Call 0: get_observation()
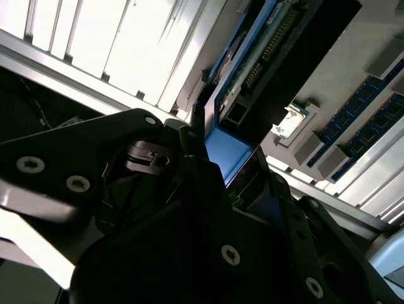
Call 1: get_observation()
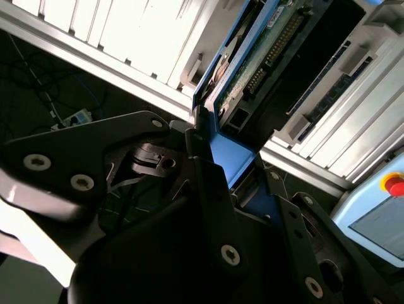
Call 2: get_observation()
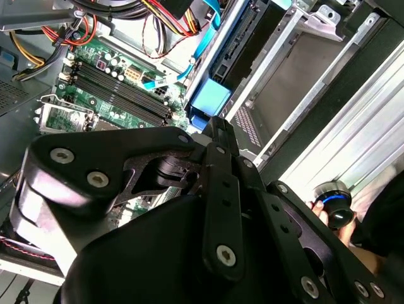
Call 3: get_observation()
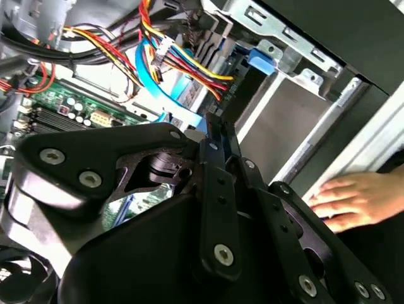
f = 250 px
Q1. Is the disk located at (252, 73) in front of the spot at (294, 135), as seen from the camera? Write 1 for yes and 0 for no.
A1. 1

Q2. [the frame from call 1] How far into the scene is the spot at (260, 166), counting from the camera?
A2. Roughly 131 mm.

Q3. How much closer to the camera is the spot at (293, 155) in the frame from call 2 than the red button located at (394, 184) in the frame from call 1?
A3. 164 mm.

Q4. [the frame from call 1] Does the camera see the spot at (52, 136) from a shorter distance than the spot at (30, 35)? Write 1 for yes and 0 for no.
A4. 1

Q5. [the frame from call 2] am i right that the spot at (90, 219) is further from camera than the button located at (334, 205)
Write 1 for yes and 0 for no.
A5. 0

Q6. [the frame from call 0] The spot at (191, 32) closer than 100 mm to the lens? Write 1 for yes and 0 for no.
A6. 0

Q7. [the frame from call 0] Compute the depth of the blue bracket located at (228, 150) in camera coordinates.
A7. Roughly 118 mm.

